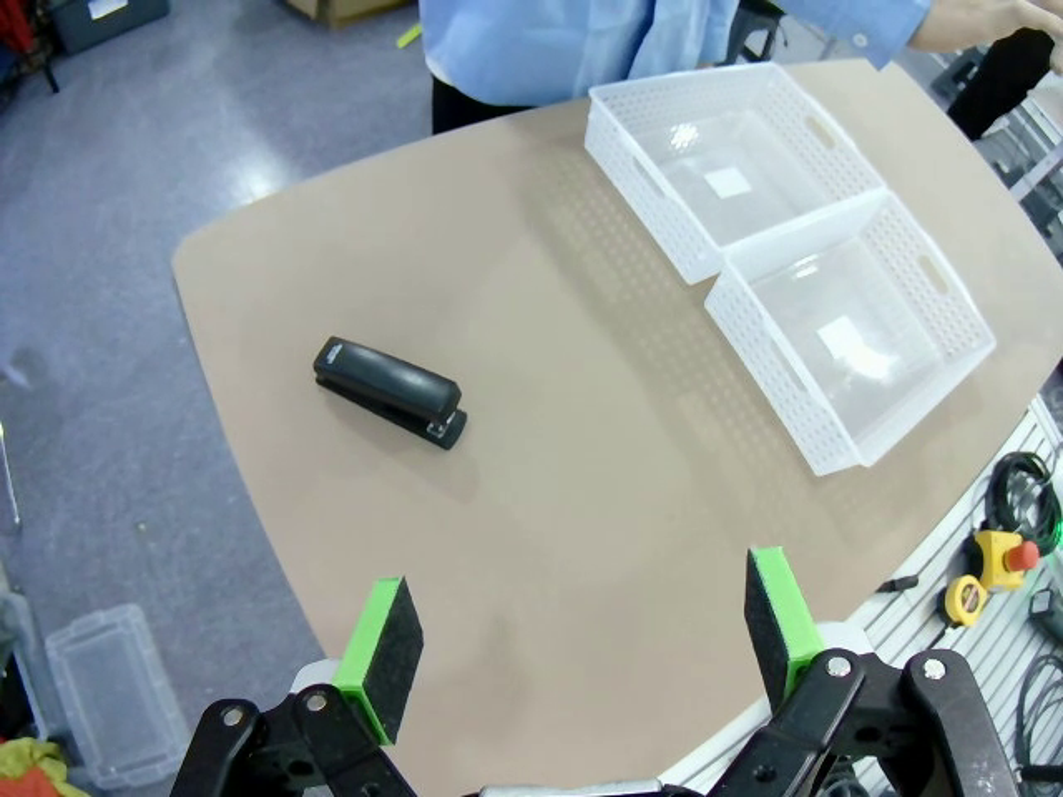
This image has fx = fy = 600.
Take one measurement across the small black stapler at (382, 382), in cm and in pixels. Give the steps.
True size ~ 12.1 cm
Endpoints: (320, 351), (464, 423)
Apparent size = sqrt((464 - 320)**2 + (423 - 351)**2) = 161 px
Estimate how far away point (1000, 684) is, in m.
0.594
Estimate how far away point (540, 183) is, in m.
0.564
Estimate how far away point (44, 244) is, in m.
1.410
